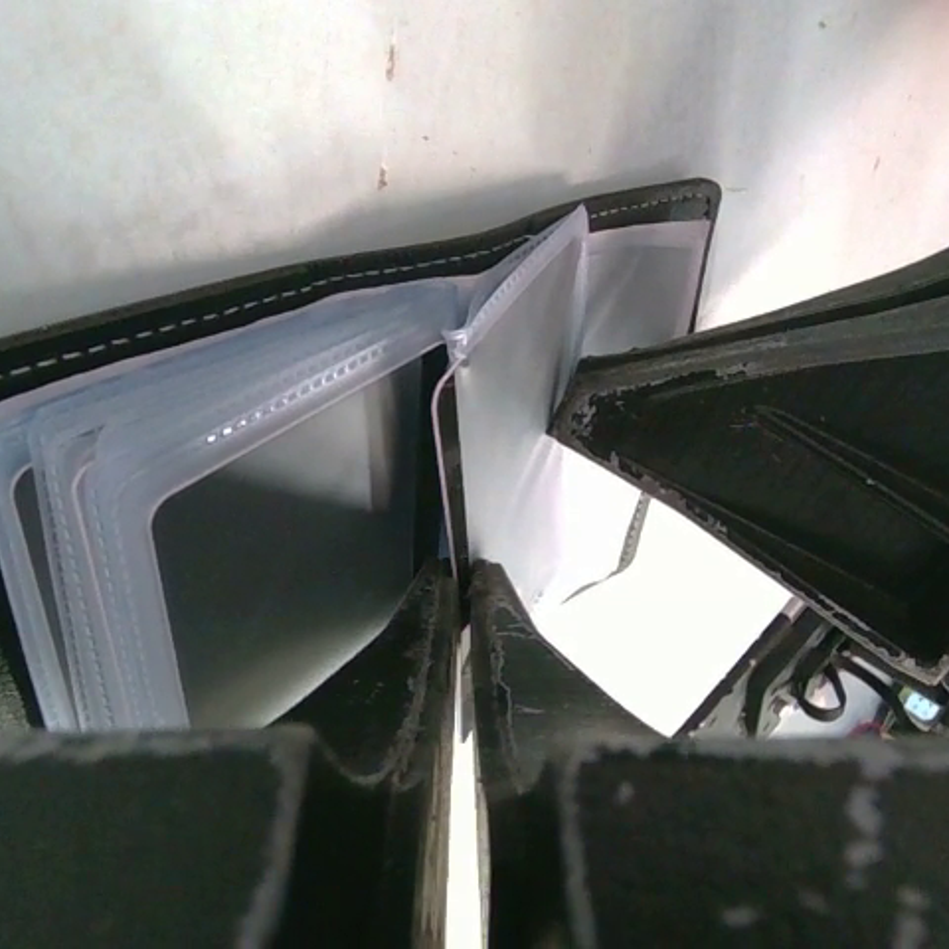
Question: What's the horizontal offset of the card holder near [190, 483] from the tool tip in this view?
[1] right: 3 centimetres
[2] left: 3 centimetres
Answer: 2

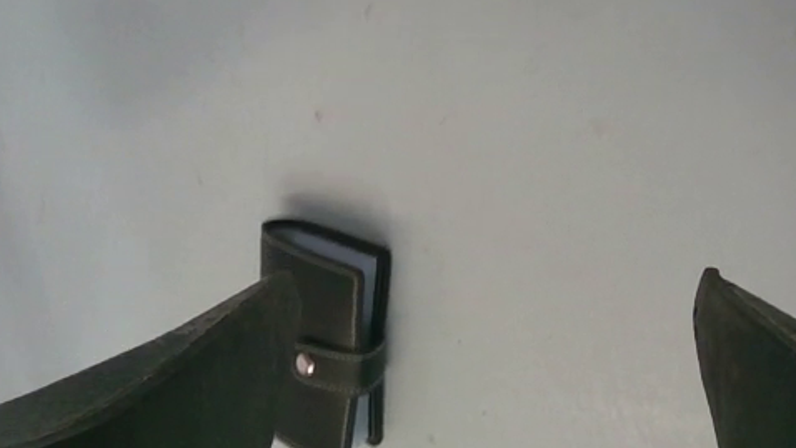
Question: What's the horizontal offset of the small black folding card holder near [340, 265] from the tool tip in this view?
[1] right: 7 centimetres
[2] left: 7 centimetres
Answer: 2

